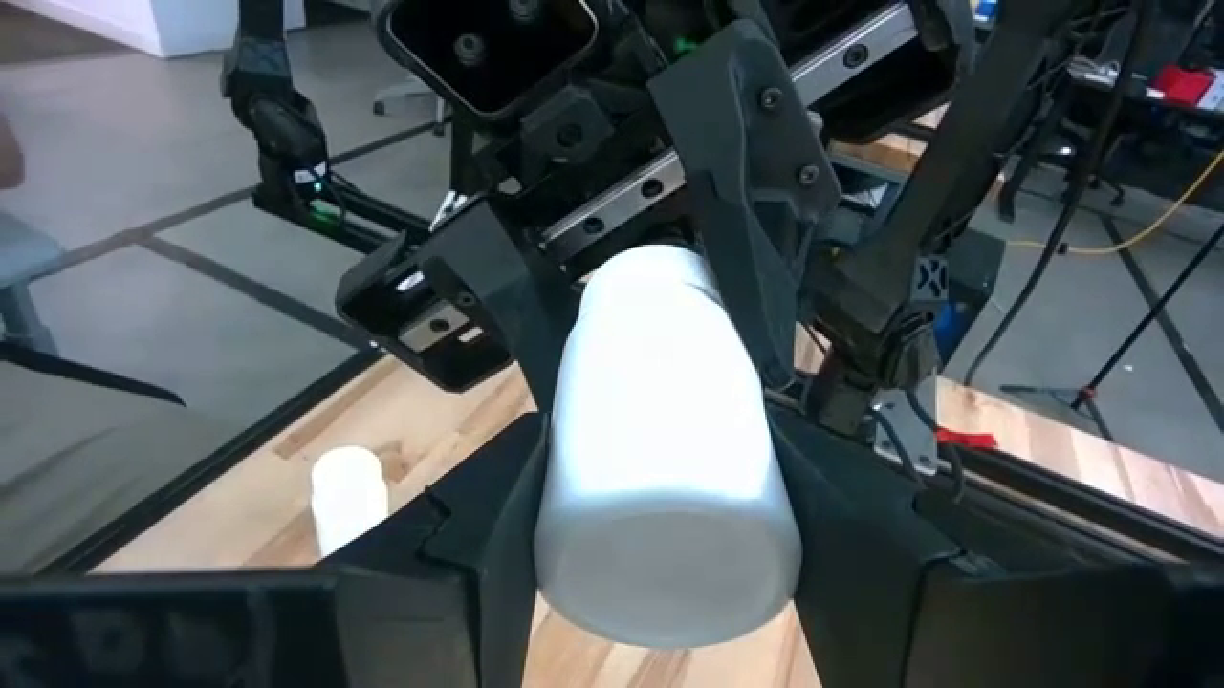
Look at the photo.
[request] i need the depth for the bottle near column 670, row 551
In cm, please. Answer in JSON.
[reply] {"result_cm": 8.2}
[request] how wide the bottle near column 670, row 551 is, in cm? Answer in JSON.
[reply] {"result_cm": 3.2}
